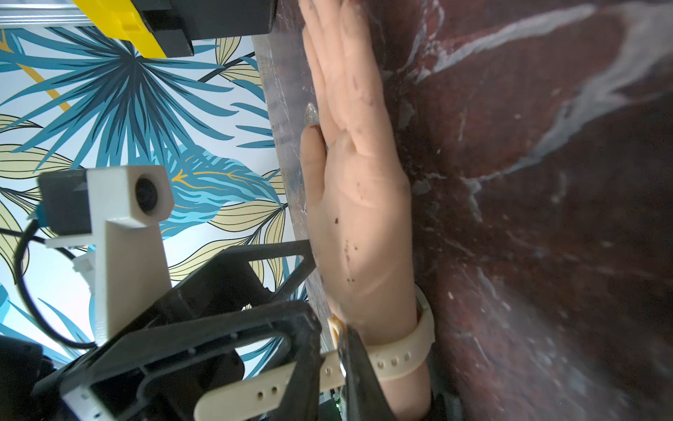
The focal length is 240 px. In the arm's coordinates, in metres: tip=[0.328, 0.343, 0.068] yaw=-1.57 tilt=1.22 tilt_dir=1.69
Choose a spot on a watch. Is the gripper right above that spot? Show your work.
Watch: at (399, 359)
Going straight down, the gripper lands at: (381, 323)
Gap right in the picture ≈ 0.011 m
Gap up in the picture ≈ -0.011 m
Picture right, in the arm's axes = (cos(yaw), sin(yaw)) = (cos(-1.57), sin(-1.57)) = (0.001, -1.000)
Picture up, in the arm's axes = (-sin(yaw), cos(yaw)) = (1.000, 0.001)
Move = gap right · picture right + gap up · picture up = 0.011 · (0.001, -1.000) + (-0.011) · (1.000, 0.001) = (-0.011, -0.011) m
New position = tip + move = (0.328, 0.343) + (-0.011, -0.011) = (0.317, 0.332) m
Distance to move = √((-0.011)² + (-0.011)²) = 0.016 m
Lined up (within 0.02 m)? 0.016 < 0.02, so yes
